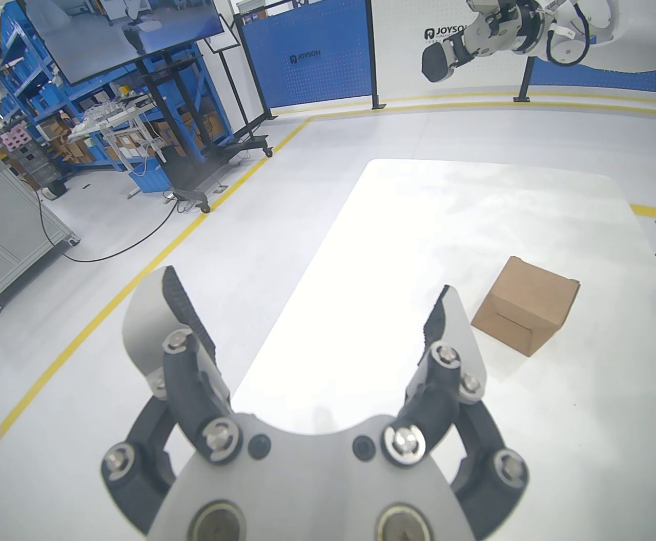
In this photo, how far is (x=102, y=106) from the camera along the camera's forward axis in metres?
1.778

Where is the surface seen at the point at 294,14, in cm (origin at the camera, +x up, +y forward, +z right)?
(273.3, 239.9, -19.3)

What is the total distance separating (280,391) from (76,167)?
19.662 ft

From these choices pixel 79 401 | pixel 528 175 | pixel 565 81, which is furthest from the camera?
pixel 565 81

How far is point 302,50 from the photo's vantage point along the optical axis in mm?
2645

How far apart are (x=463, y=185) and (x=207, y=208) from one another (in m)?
1.896

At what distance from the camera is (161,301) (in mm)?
92

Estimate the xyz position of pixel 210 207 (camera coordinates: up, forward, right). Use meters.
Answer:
(0.575, 2.067, -0.875)

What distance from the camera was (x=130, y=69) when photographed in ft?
6.859

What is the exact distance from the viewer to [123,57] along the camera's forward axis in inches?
55.54

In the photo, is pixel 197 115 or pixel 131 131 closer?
pixel 197 115

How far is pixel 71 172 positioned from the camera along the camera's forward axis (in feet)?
13.720

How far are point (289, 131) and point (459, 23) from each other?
75.20 inches

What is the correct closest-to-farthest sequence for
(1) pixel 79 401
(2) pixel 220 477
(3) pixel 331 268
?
(2) pixel 220 477 < (3) pixel 331 268 < (1) pixel 79 401

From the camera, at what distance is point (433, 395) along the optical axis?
7.2cm

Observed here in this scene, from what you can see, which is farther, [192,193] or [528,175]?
[192,193]

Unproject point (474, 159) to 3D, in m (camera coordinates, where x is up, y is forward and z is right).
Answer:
(0.828, 1.705, 1.155)

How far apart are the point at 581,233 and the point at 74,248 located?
3.289 metres

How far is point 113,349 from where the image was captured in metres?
1.255

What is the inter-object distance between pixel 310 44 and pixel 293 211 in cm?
224.8

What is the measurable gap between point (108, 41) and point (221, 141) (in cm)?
149.5

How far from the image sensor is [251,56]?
9.478ft

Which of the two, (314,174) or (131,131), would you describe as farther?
(131,131)
